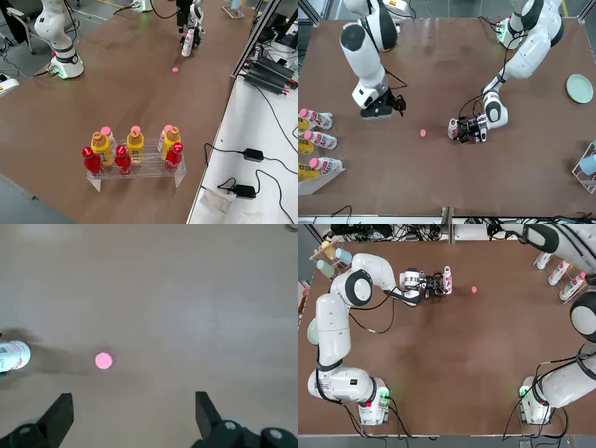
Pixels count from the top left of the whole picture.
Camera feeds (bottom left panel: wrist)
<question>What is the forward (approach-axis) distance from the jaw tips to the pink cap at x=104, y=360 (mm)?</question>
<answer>340 mm</answer>
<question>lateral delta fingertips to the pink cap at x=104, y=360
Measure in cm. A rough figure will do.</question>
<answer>10 cm to the left</answer>
